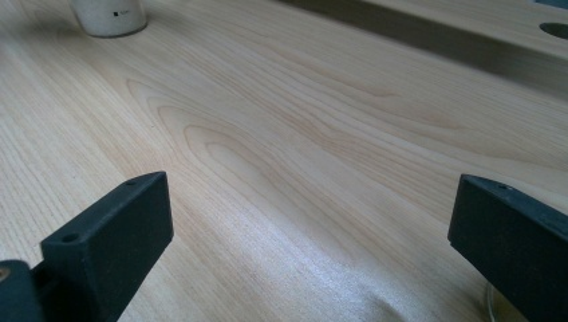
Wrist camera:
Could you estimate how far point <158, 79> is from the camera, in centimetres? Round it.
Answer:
31cm.
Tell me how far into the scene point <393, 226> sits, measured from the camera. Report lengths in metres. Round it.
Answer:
0.20m.
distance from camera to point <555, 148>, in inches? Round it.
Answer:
10in.
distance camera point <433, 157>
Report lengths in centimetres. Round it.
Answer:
25cm.
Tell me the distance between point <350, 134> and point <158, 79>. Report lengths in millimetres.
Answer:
209mm.
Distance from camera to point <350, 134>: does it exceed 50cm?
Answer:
No.
